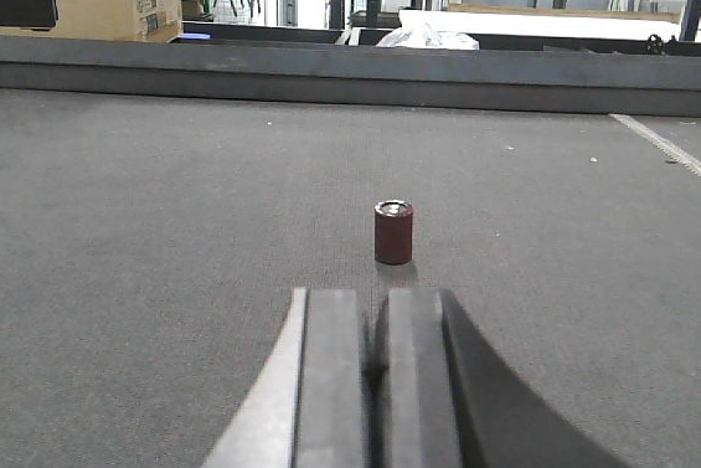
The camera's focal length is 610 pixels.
1. Determine the physical width of the cylindrical capacitor. Roughly is fine.
3 centimeters
2. Tell me how far into the scene the cylindrical capacitor sits, measured from the camera. Roughly is fine.
46 centimeters
3. Work out how long the cylindrical capacitor is. Roughly is fine.
5 centimeters
